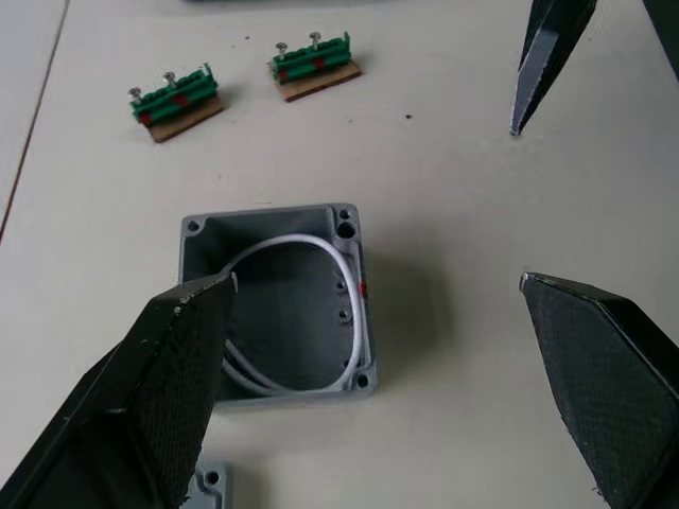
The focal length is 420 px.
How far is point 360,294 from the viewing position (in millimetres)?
156

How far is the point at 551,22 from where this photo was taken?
128mm

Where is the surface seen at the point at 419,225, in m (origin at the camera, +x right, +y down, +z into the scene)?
(0.040, -0.014, 0.211)

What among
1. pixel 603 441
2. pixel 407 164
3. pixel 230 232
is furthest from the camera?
pixel 407 164

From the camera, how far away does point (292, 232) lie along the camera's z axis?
180mm

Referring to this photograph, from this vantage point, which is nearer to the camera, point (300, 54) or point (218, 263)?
point (218, 263)

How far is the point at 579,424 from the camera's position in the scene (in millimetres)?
80

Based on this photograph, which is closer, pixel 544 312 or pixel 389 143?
pixel 544 312

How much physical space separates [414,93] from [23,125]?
226 mm

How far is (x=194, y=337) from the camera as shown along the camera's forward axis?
0.251 feet

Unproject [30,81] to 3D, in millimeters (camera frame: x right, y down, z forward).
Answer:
(-188, -105, 249)

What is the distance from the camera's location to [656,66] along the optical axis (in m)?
0.255

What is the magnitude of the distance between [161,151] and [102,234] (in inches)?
2.19

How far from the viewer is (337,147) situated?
23.0 cm

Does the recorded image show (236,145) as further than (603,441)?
Yes

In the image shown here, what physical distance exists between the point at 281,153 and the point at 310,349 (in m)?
0.110

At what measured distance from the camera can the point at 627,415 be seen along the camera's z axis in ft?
0.217

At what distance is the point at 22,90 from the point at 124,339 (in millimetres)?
263

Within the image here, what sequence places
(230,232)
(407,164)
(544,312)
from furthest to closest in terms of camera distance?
(407,164) → (230,232) → (544,312)

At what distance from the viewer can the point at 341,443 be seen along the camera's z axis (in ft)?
0.572

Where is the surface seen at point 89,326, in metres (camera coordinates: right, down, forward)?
(-0.117, 0.034, 0.193)

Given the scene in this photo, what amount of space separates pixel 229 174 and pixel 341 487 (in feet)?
0.523

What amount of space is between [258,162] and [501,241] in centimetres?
13.3
